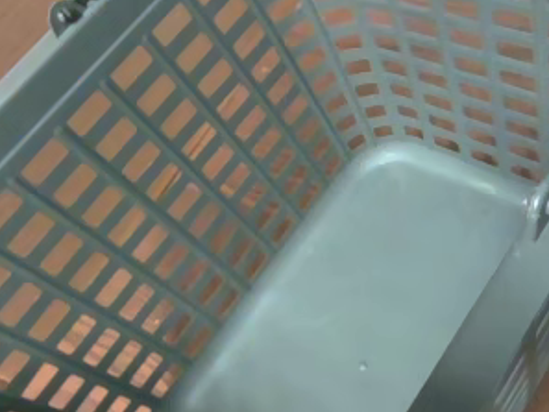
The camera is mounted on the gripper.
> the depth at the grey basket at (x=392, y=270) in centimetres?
44.7 cm
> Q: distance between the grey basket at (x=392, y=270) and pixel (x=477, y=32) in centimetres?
18.6 cm
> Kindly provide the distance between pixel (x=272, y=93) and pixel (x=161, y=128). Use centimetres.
8.8 cm
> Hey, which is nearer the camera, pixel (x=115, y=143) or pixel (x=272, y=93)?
pixel (x=115, y=143)
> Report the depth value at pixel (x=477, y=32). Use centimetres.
34.3 cm
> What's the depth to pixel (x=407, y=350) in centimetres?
40.9 cm
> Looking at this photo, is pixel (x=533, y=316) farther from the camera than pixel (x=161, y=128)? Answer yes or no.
no
